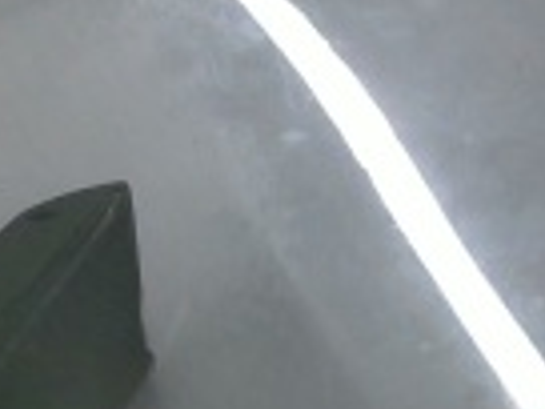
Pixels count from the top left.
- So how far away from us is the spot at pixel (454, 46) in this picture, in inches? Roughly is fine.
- Somewhere near 5 inches.
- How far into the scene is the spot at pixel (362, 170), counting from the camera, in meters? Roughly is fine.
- Somewhere near 0.12 meters.
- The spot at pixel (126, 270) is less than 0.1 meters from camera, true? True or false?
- True.
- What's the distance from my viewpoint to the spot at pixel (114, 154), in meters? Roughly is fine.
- Roughly 0.12 meters.
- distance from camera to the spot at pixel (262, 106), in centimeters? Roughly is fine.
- Around 12 centimeters.
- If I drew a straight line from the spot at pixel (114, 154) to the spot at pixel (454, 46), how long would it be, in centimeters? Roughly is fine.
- Close to 5 centimeters.
